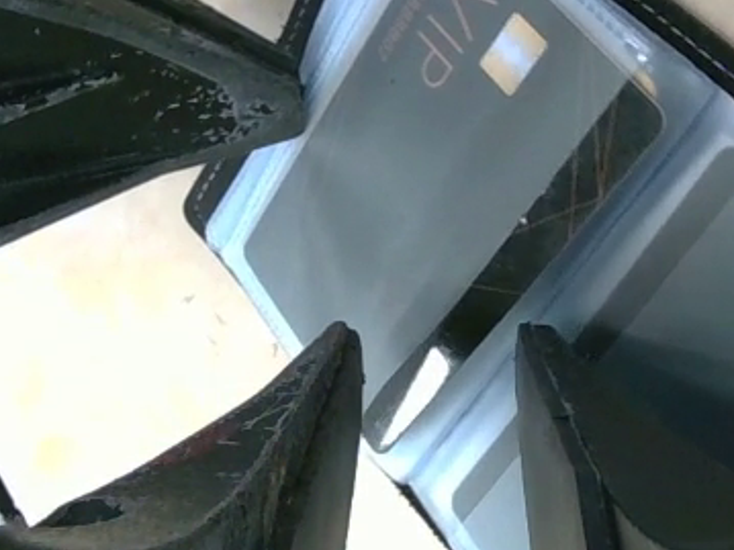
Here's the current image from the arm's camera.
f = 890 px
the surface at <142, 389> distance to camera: 238 mm
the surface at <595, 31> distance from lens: 134 mm
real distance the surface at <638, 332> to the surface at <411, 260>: 44 mm
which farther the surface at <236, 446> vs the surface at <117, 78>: The surface at <117, 78>
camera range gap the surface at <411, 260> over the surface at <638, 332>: 25 mm
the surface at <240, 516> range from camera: 76 mm
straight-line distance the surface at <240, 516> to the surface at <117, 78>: 103 mm
